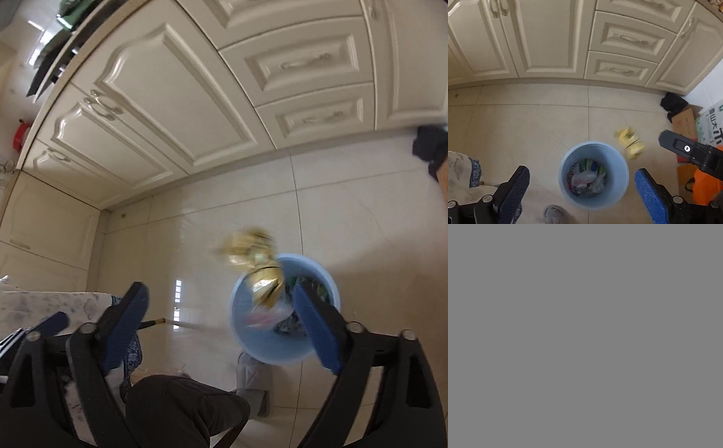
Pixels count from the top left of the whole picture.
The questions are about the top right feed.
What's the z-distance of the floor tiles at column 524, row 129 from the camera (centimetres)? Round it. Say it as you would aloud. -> seventy-five centimetres
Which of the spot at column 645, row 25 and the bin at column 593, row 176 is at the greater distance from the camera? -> the bin at column 593, row 176
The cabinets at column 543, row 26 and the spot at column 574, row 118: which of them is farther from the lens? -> the spot at column 574, row 118
